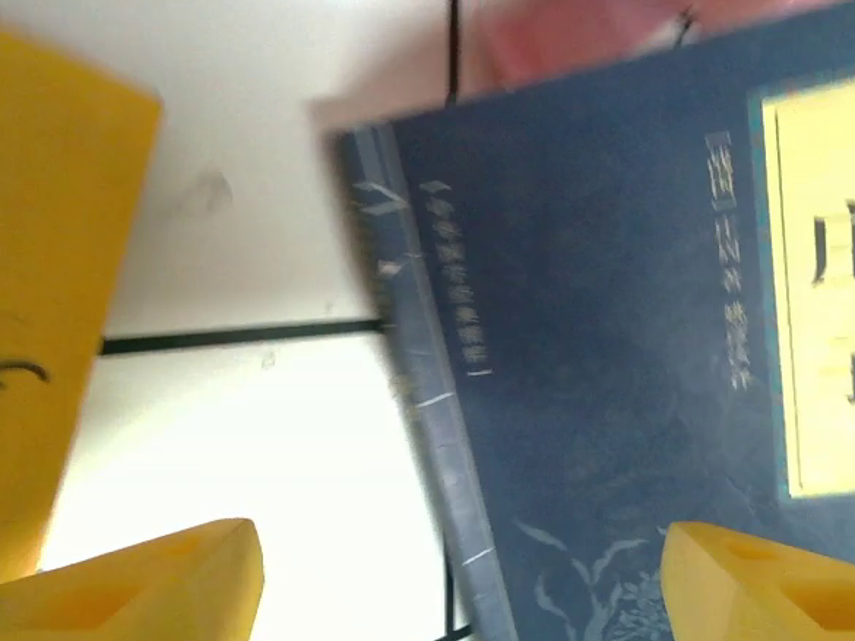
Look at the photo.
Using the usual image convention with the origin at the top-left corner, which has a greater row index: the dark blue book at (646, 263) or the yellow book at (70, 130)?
The dark blue book

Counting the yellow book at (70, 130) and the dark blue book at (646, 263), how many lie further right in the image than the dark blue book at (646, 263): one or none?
None

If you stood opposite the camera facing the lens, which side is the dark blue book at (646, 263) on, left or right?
Left

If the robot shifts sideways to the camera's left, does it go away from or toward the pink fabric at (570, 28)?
Away from

